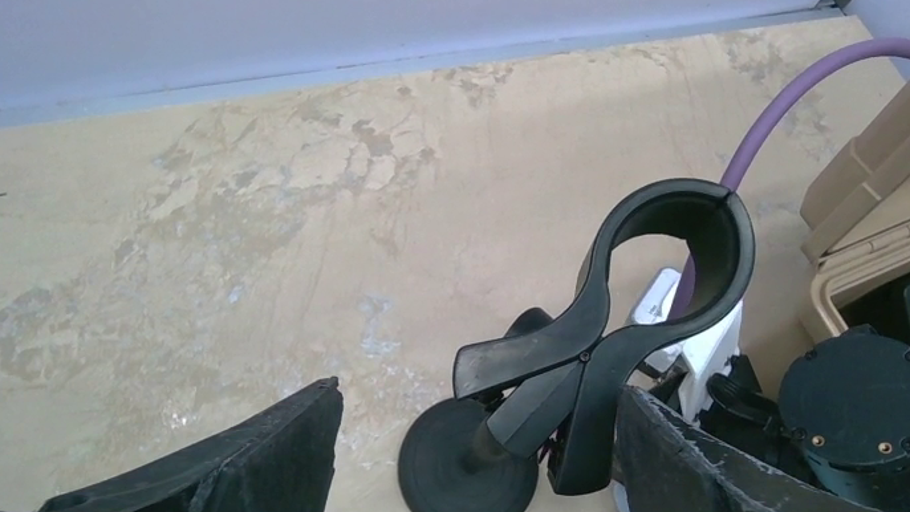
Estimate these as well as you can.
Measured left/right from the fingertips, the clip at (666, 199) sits 5.3 centimetres right.
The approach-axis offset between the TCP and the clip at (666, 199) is 5.0 centimetres.
